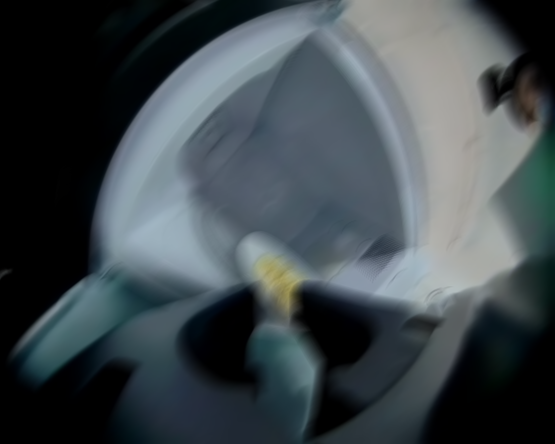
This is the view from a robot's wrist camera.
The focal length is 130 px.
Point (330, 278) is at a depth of 9.3 inches.
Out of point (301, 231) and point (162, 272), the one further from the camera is point (301, 231).
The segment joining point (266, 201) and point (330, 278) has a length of 9.6 inches.
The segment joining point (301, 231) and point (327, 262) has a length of 5.8 inches.
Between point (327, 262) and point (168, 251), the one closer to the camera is point (168, 251).
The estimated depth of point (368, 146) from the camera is 3.8 inches.
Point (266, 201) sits 13.7 inches from the camera.
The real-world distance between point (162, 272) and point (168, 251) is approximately 0.7 inches.
